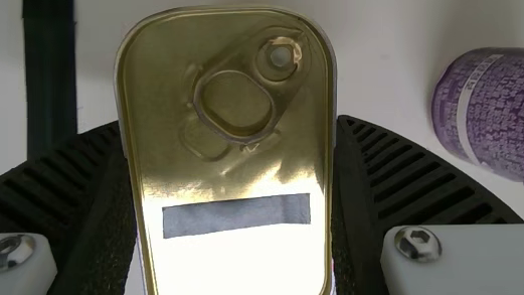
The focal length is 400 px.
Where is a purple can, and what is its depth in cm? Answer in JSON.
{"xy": [510, 106], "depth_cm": 15.2}
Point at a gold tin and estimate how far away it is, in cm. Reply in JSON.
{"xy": [226, 89], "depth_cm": 9.7}
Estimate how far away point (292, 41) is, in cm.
9.8
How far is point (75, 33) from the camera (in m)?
0.151
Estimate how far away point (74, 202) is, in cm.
8.2
